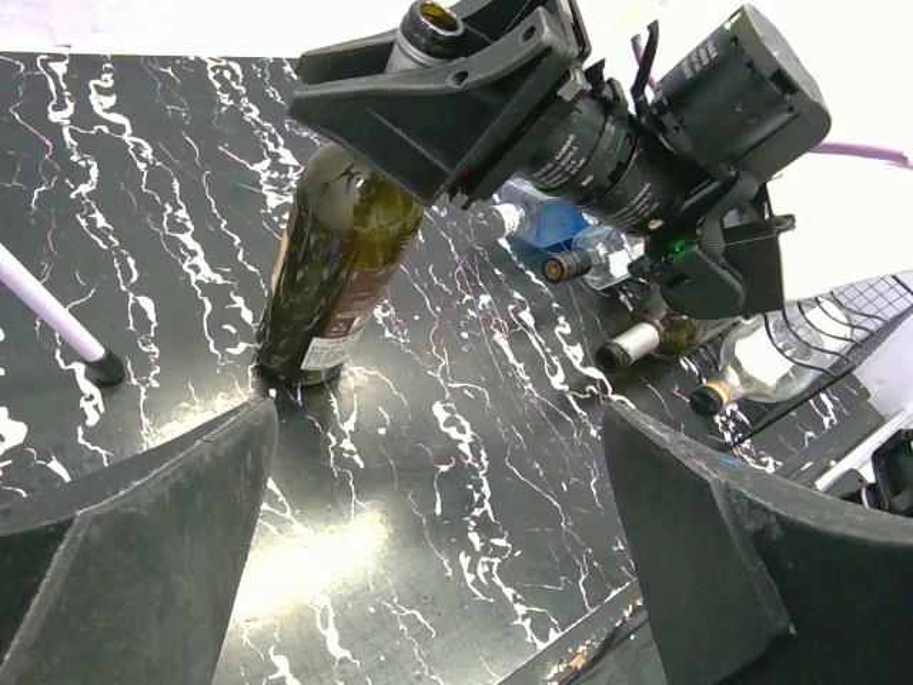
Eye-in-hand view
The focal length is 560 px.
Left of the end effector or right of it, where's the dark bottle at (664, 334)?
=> Right
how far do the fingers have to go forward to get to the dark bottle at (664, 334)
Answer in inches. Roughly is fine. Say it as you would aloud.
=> Eleven inches
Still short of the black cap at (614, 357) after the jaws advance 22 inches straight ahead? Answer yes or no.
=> No
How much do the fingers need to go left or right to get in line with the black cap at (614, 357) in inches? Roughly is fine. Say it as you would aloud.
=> Right by six inches
